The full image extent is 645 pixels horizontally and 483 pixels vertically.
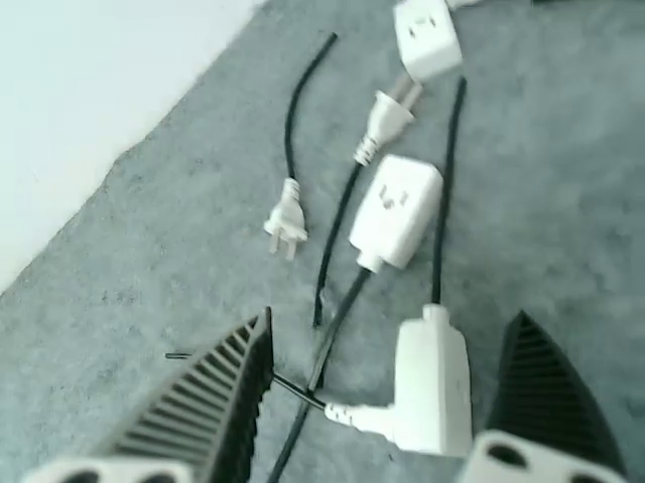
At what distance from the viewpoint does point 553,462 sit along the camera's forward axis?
0.068 meters

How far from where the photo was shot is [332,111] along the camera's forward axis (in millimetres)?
301

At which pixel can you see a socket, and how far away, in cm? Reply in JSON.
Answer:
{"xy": [395, 211], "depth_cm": 21.8}

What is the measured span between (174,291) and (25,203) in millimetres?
206

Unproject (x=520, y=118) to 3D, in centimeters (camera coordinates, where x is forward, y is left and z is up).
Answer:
(22.4, -9.8, 6.1)

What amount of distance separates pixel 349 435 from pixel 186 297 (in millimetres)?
151

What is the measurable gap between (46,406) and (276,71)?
0.311 meters

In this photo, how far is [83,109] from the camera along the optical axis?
0.387 m

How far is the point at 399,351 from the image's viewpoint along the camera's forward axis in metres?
0.185

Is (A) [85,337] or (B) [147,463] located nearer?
(B) [147,463]

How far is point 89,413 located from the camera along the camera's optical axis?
0.317m

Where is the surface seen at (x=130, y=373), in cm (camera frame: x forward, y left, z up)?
(31.0, 12.9, -8.9)

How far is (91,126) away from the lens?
39.9 centimetres

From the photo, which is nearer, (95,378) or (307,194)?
(307,194)

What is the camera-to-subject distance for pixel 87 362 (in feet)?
1.115

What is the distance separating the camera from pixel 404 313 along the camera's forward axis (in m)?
0.218

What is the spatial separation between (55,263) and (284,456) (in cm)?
31.7

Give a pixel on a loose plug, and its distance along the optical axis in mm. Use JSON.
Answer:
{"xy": [285, 216], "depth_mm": 263}

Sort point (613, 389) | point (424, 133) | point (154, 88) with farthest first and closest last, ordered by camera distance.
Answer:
point (154, 88), point (424, 133), point (613, 389)
